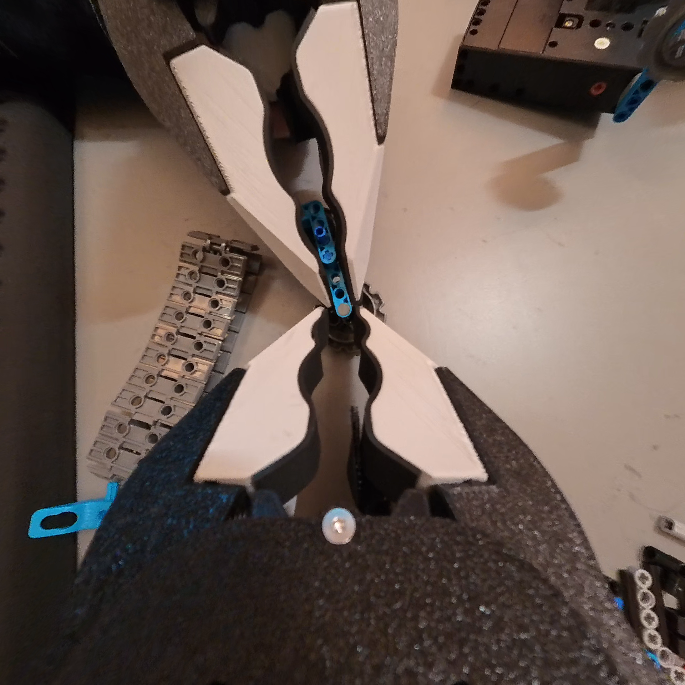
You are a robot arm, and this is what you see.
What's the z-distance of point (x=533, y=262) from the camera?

Its depth is about 17.2 cm.

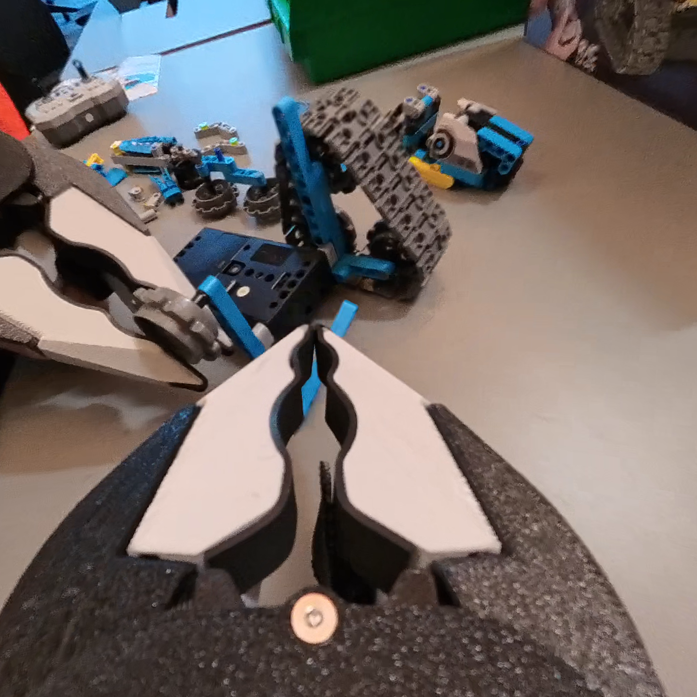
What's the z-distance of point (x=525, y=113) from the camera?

Its depth is about 34.4 cm.

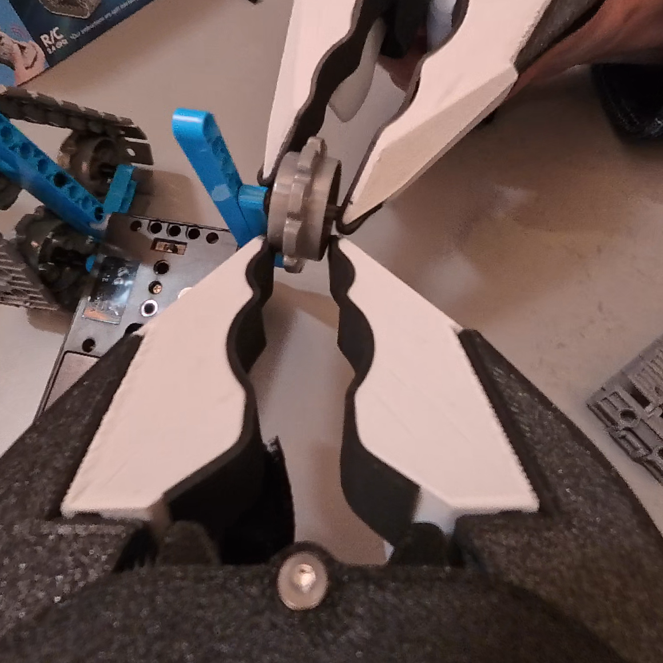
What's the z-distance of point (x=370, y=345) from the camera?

Its depth is about 9.5 cm.

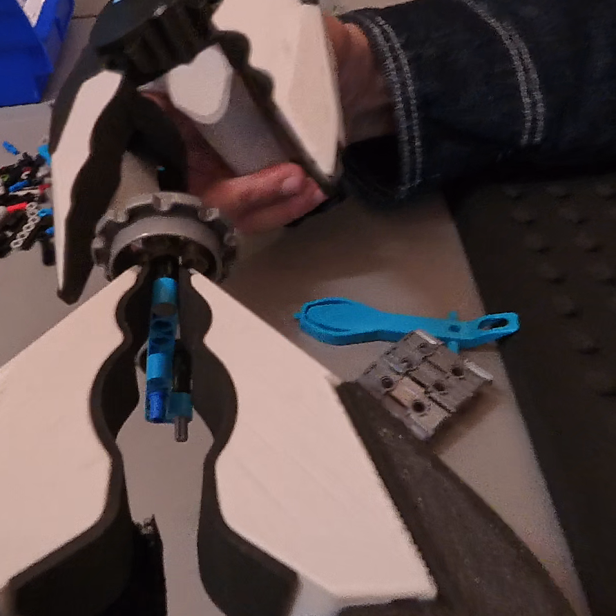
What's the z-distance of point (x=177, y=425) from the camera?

Its depth is about 14.5 cm.

